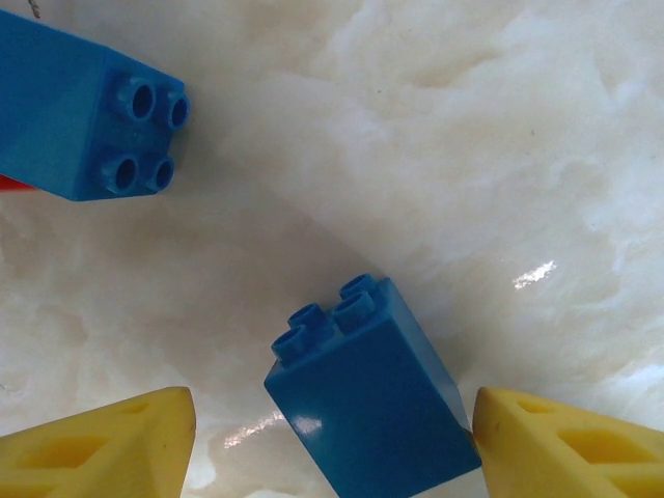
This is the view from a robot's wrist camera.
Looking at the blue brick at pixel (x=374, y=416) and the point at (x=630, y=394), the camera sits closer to the blue brick at pixel (x=374, y=416).
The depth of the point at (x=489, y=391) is 8.7 cm.
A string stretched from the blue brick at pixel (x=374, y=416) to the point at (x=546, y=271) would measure 5.9 cm.
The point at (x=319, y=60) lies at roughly 10.3 cm from the camera.
